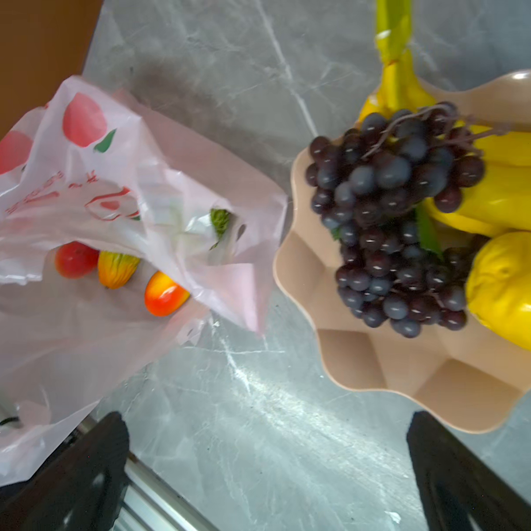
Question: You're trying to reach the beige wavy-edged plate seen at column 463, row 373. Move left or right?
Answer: Hmm, right.

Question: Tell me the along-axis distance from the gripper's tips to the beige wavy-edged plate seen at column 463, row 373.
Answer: 4.3 inches or so.

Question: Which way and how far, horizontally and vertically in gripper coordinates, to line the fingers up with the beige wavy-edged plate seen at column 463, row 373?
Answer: The gripper should go 5.8 inches to the right and 3.5 inches down.

